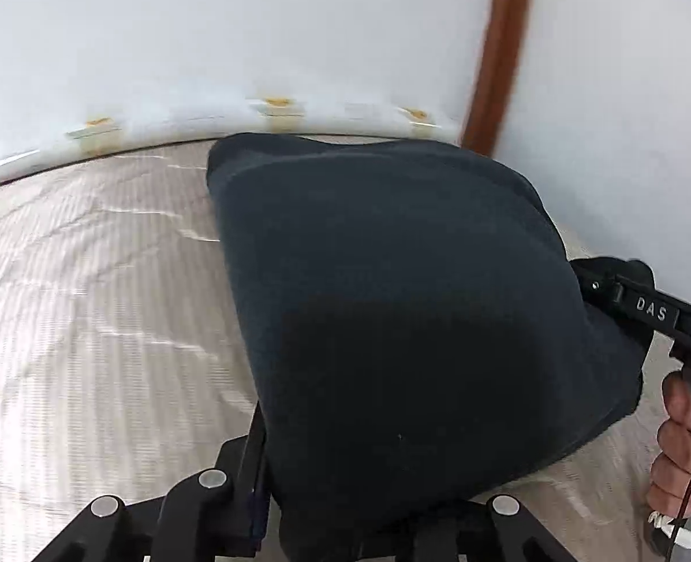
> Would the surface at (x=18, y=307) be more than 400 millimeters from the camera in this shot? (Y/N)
N
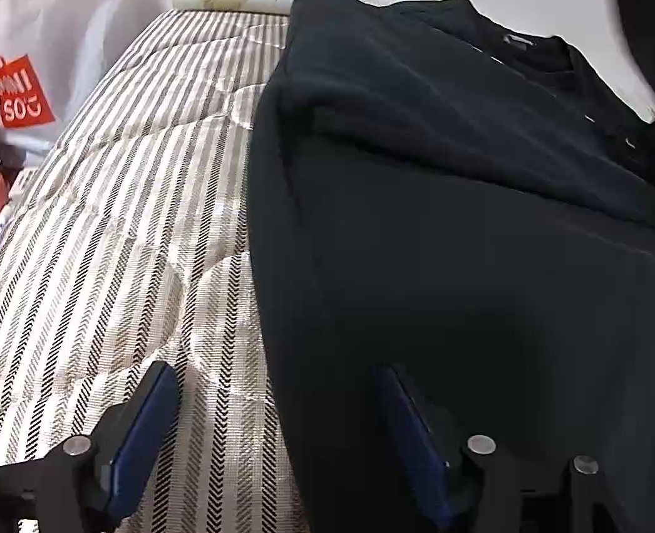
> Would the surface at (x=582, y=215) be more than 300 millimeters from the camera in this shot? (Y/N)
N
